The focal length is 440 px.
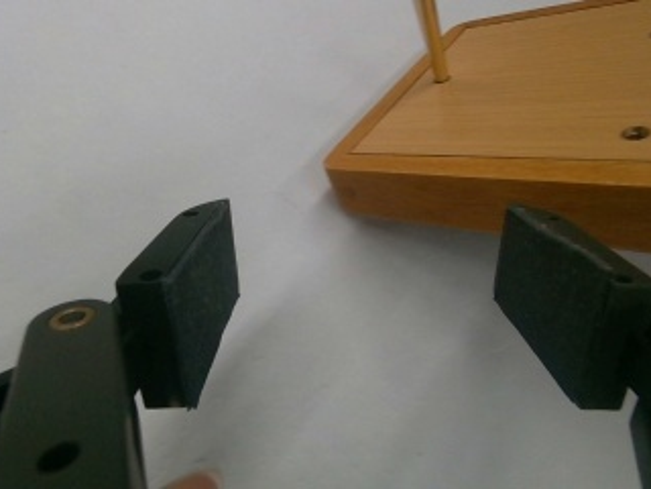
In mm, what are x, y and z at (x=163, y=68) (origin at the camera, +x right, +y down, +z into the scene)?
(-67, -73, 184)

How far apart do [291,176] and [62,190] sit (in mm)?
77

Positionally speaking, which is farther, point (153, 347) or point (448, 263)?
point (448, 263)

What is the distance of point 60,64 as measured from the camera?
0.579 ft

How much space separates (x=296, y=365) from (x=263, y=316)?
0.059ft

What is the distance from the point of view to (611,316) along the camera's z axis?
6.0 cm

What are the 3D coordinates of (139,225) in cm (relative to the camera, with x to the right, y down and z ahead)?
(-6.0, -0.6, 14.4)

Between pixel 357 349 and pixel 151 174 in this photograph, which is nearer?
pixel 357 349

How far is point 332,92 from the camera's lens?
0.630 feet

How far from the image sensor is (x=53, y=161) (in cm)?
15.2

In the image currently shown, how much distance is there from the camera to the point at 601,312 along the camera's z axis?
2.39 inches

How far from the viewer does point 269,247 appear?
0.485ft

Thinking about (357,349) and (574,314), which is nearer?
(574,314)

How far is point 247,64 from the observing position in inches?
7.59

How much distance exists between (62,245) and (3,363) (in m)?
0.037

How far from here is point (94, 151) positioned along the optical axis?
0.157 m

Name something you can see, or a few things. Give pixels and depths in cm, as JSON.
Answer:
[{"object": "block", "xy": [558, 123], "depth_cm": 11.5}]

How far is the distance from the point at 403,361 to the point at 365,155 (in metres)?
0.070
